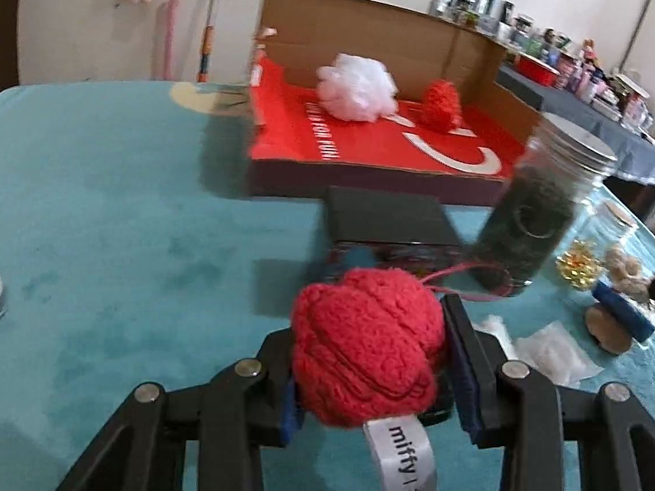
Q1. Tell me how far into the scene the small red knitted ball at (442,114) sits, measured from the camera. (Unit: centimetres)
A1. 45.1 centimetres, roughly.

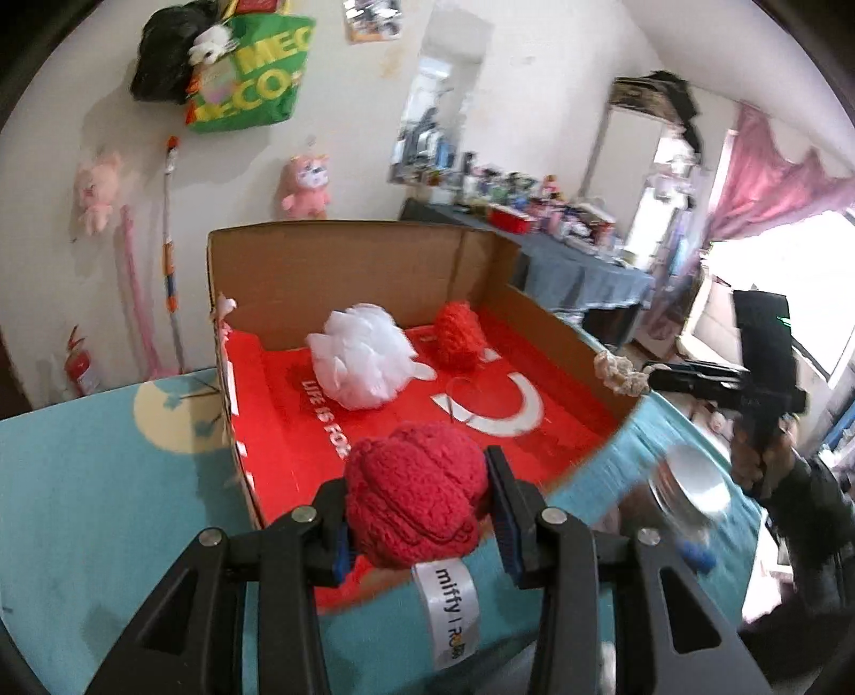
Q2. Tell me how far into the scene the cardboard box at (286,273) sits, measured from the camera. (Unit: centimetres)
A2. 28.6 centimetres, roughly.

